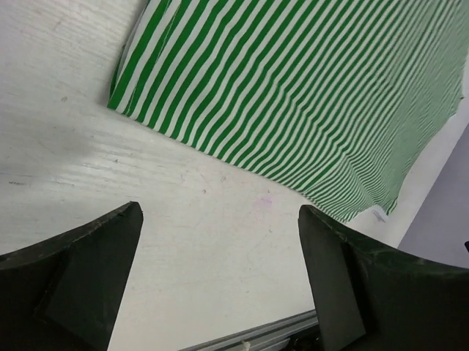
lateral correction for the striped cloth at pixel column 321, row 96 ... Right
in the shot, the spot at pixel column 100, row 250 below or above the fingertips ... Below
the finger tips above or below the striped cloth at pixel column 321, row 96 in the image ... Below
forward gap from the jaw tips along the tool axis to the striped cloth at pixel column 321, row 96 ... 6.3 inches
